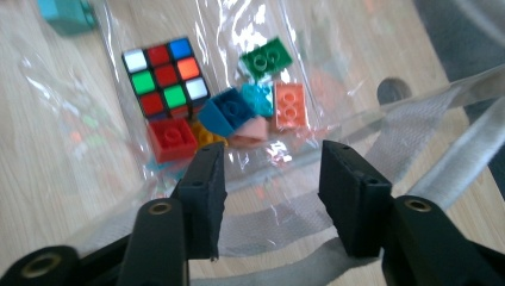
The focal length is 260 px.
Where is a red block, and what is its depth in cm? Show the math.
Location: (174, 143)
Edge pixels: (151, 143), (192, 134)
Size in the image = √((192 − 151)² + (143 − 134)²) = 42 px
Actual size ≈ 3.3 cm
Depth = focal length × actual size ÷ size in the image = 260 × 3.3 ÷ 42 = 20.4 cm
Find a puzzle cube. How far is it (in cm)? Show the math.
Location: (169, 86)
Edge pixels: (156, 47), (180, 117)
Size in the image = √((180 − 156)² + (117 − 47)²) = 74 px
Actual size ≈ 5.9 cm
Depth = focal length × actual size ÷ size in the image = 260 × 5.9 ÷ 74 = 20.7 cm
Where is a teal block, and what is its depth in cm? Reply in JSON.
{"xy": [67, 14], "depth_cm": 22.8}
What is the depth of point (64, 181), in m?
0.23
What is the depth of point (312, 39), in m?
0.30
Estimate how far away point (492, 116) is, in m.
0.08
